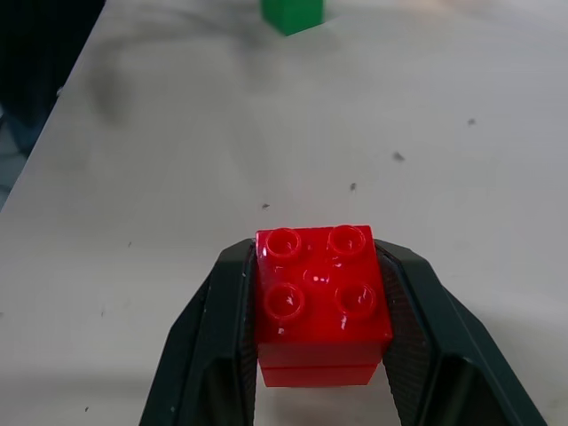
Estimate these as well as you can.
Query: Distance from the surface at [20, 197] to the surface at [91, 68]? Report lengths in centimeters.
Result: 9.1 cm
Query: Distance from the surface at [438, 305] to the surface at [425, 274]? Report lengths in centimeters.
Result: 0.9 cm
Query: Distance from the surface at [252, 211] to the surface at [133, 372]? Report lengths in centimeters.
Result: 6.8 cm
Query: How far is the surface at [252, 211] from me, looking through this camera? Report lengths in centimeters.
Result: 14.0 cm
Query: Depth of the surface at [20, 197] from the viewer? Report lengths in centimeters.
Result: 14.8 cm
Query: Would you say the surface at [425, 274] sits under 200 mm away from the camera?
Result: yes
